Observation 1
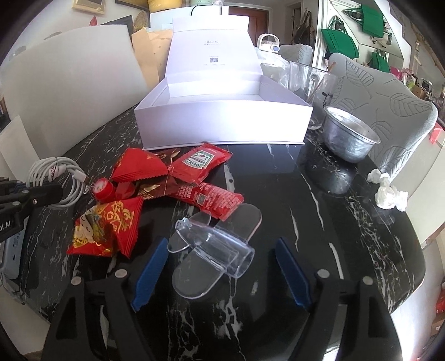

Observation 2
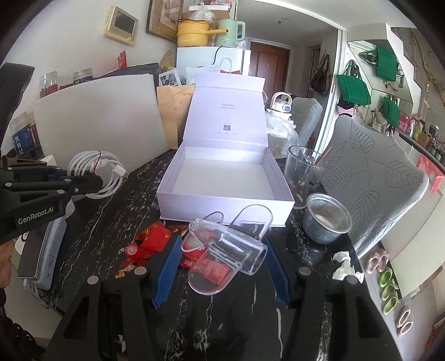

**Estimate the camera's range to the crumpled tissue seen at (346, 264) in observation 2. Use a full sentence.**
The crumpled tissue seen at (346, 264) in observation 2 is at a depth of 8.0in.

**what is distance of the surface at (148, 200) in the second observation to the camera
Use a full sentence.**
The surface at (148, 200) in the second observation sits 12.6in from the camera.

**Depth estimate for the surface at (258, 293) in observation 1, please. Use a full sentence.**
Relative to the camera, the surface at (258, 293) in observation 1 sits at a depth of 3.9in.

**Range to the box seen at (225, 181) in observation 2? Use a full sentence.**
The distance between the lens and the box seen at (225, 181) in observation 2 is 15.2in.

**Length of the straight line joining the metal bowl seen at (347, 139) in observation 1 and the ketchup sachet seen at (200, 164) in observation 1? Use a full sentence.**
Taking depth into account, the metal bowl seen at (347, 139) in observation 1 and the ketchup sachet seen at (200, 164) in observation 1 are 7.4in apart.

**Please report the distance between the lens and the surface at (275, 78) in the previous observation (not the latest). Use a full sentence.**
Measured from the camera, the surface at (275, 78) in the previous observation (not the latest) is 14.1in away.

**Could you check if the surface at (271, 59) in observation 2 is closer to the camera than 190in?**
yes

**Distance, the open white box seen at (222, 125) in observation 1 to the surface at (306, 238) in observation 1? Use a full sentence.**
Measured in 3D, the distance from the open white box seen at (222, 125) in observation 1 to the surface at (306, 238) in observation 1 is 6.0in.

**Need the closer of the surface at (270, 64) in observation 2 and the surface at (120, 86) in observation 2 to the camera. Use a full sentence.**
When the surface at (270, 64) in observation 2 and the surface at (120, 86) in observation 2 are compared by distance to the camera, the closer is the surface at (120, 86) in observation 2.

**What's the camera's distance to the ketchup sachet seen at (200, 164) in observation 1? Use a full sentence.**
The ketchup sachet seen at (200, 164) in observation 1 lies at roughly 6.3in from the camera.

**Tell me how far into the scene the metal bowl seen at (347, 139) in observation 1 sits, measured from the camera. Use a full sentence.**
The depth at the metal bowl seen at (347, 139) in observation 1 is 6.6in.

